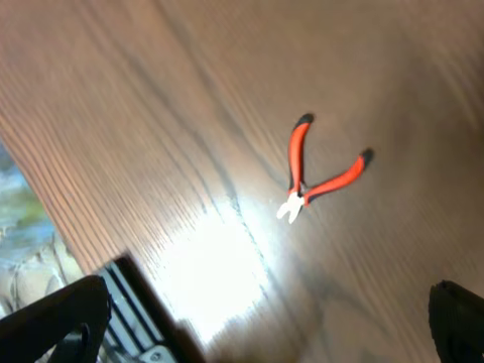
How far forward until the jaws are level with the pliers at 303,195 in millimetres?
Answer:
Around 229 millimetres.
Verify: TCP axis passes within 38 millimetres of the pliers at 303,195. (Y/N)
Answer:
N.
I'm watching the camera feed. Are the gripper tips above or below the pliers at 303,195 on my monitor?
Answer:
Below.
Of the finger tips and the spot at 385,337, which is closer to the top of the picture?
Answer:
The finger tips.
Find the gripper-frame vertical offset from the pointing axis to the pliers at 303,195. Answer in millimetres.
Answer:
90 millimetres down.
